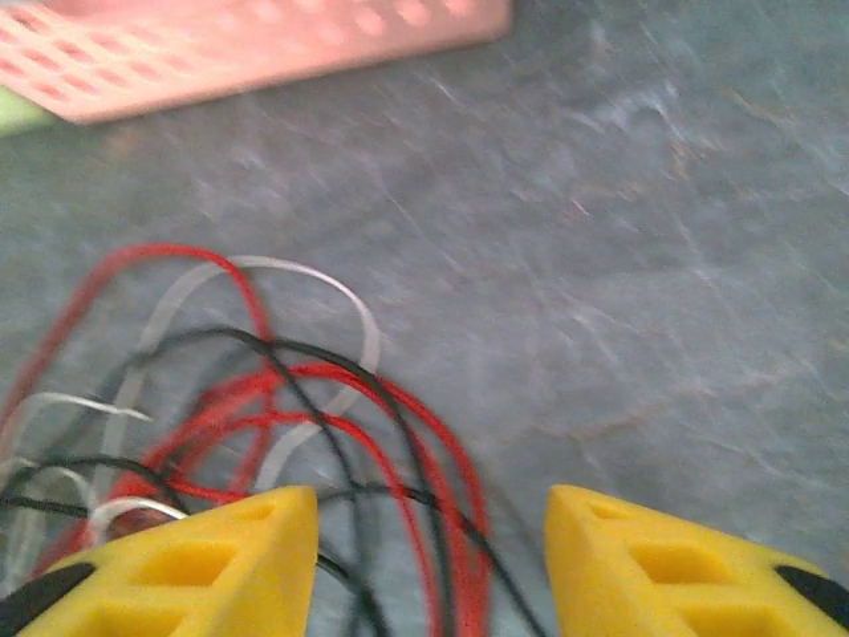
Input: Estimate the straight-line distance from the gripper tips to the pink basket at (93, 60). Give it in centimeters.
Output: 19.4
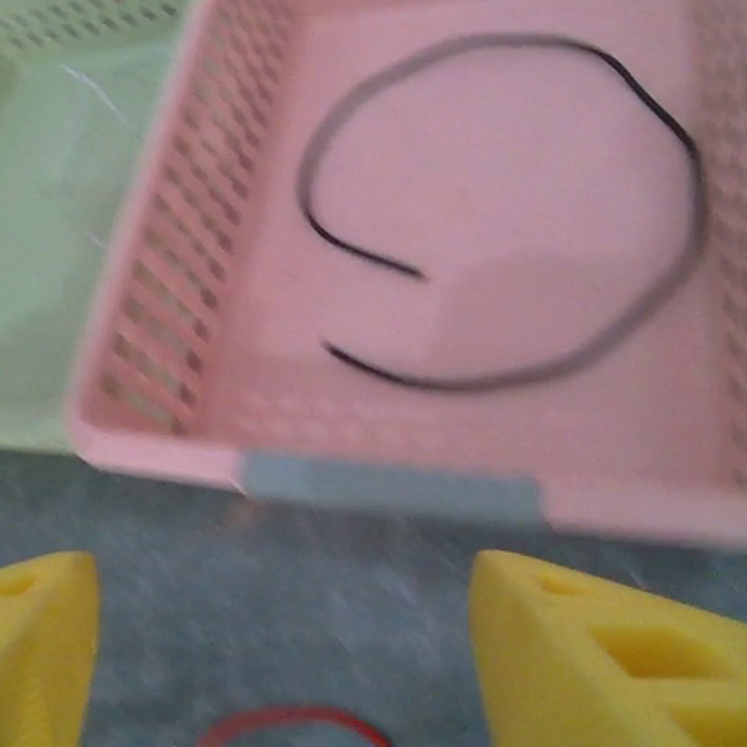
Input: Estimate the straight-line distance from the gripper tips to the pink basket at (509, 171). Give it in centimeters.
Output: 24.8
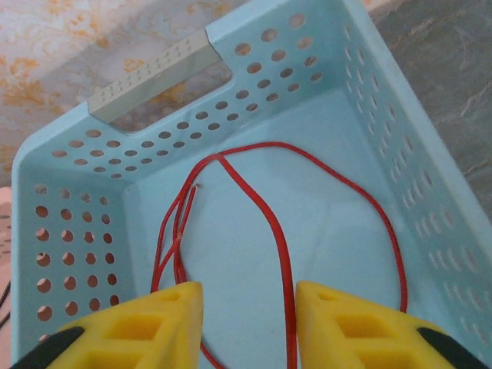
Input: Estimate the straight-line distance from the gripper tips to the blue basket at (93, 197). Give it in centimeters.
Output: 17.3
